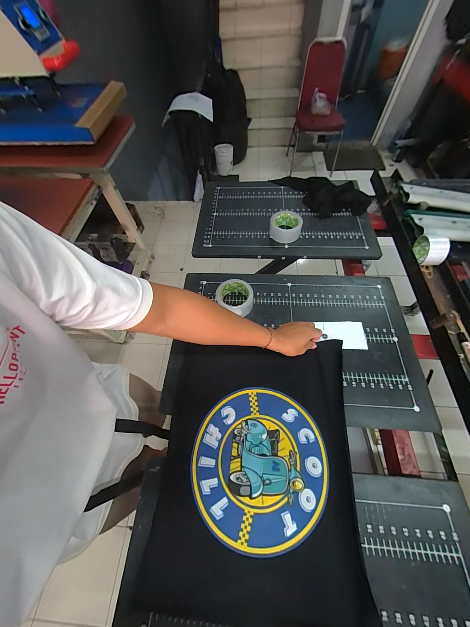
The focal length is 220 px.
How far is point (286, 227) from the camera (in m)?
0.698
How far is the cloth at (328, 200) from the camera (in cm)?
80.0
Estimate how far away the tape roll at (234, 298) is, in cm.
60.1
